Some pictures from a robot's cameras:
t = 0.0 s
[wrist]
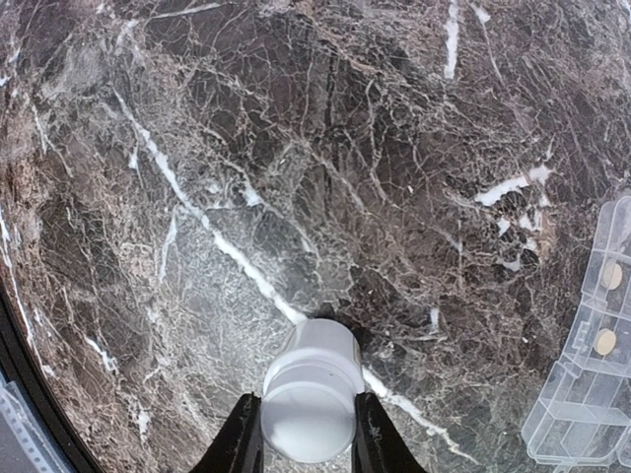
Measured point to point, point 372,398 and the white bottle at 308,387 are 0.7 inches apart.
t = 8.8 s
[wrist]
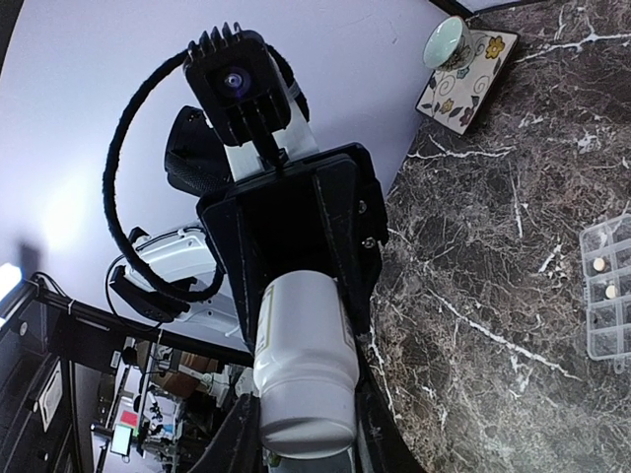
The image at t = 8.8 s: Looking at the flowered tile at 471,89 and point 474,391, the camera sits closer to point 474,391.
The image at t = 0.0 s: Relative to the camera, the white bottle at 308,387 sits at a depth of 3.3 inches.
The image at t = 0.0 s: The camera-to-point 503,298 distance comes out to 5.0 inches.
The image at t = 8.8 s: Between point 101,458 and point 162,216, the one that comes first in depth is point 162,216.
